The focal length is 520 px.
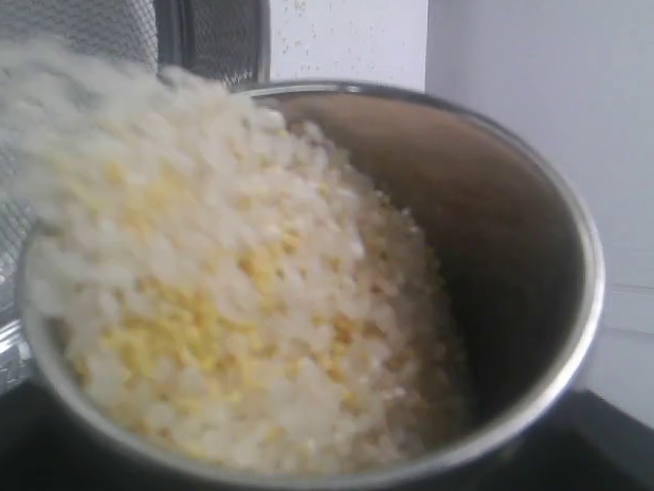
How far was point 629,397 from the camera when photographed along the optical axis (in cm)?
76.6

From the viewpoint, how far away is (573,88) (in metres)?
0.716

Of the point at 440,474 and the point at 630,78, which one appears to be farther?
the point at 630,78

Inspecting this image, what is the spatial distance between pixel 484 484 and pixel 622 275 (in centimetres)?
79.5

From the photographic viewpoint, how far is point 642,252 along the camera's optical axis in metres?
0.731

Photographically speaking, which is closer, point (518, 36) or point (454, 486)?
point (454, 486)

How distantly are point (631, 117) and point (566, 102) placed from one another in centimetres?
8.2

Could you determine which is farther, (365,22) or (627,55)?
(627,55)

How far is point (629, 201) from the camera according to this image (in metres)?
0.723

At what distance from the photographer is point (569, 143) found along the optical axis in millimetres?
736

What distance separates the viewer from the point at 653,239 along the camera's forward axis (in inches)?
28.40

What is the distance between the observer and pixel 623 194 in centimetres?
72.3

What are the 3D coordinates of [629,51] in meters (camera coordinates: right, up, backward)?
(0.390, 0.251, -0.674)

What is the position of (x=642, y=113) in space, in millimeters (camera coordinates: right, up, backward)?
(412, 172, -684)

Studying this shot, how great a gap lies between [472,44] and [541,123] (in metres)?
0.156

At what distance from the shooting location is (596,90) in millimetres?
703

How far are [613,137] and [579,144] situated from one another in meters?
0.042
